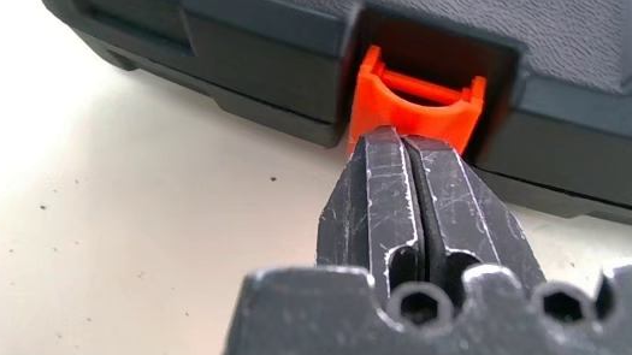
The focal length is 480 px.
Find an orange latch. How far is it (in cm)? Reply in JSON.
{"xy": [415, 104], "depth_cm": 9.3}
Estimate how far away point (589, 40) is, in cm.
9.7
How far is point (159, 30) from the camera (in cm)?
11.6
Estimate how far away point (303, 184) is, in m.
0.15
